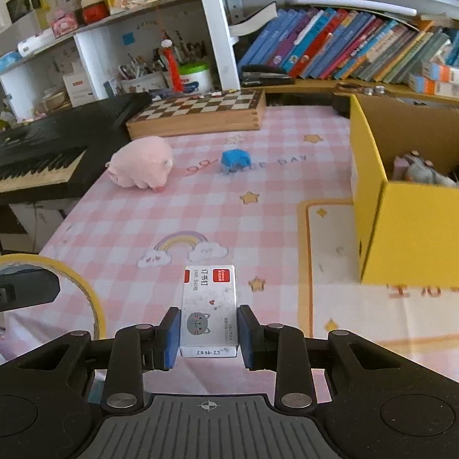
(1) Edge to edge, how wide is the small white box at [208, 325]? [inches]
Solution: 1.0 inches or so.
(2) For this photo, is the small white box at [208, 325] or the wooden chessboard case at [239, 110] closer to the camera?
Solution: The small white box.
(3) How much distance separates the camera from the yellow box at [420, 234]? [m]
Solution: Roughly 0.200 meters.
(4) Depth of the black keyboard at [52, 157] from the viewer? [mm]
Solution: The black keyboard at [52, 157] sits about 650 millimeters away.
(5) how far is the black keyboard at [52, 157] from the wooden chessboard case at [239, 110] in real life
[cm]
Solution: 46.6 centimeters
